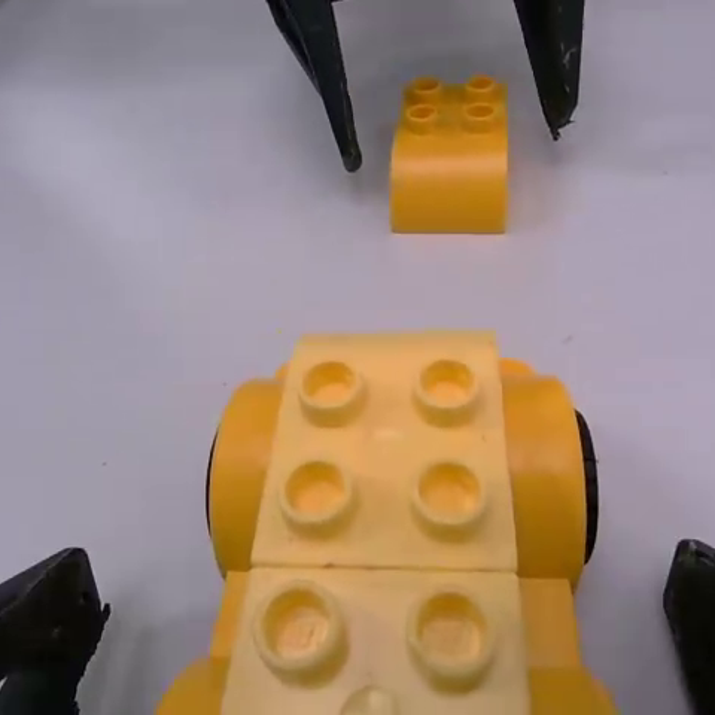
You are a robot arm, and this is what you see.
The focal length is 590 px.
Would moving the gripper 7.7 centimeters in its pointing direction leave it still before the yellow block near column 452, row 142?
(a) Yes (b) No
(a) Yes
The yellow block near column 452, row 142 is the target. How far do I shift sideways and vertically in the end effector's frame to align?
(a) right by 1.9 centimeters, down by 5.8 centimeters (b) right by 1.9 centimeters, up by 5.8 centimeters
(b) right by 1.9 centimeters, up by 5.8 centimeters
